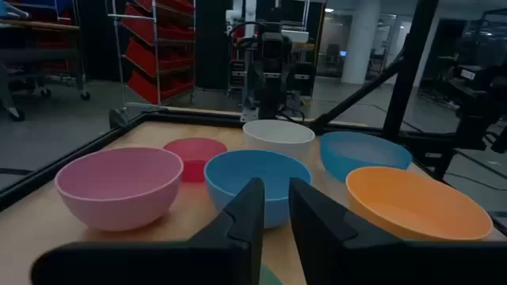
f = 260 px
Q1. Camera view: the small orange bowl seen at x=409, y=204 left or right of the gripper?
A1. right

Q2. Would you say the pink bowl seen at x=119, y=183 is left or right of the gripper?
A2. left

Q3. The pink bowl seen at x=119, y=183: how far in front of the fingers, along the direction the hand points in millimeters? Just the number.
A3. 246

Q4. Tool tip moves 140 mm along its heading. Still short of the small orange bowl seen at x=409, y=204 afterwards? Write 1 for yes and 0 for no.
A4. 1

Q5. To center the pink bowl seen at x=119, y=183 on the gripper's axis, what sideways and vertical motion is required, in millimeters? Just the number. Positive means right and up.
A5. -217, -130

